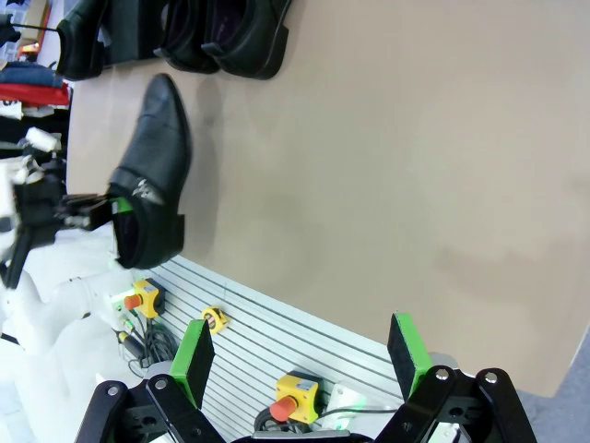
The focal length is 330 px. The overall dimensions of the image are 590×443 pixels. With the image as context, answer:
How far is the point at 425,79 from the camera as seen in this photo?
306 millimetres

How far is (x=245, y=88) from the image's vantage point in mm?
435

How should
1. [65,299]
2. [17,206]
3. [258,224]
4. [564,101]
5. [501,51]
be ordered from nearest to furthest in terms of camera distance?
[564,101]
[501,51]
[17,206]
[258,224]
[65,299]

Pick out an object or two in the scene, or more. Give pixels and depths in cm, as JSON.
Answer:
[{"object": "held shoe", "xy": [152, 175], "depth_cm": 40.3}]

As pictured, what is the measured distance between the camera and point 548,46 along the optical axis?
0.23 m

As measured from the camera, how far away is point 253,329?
2.199 feet

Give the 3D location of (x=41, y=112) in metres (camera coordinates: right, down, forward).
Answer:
(-1.346, -0.617, 1.333)

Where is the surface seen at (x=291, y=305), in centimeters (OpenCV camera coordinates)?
(-0.4, 10.2, 43.7)

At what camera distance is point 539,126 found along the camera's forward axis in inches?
9.80

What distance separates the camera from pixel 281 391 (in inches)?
22.51

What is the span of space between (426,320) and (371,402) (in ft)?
0.94

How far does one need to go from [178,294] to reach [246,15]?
2.217ft

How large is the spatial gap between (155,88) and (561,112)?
491mm

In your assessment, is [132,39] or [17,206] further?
[132,39]

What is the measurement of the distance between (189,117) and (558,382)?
0.63 meters

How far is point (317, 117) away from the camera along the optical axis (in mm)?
381

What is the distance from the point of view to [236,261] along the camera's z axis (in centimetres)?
48.2

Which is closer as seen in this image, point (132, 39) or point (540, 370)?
point (540, 370)
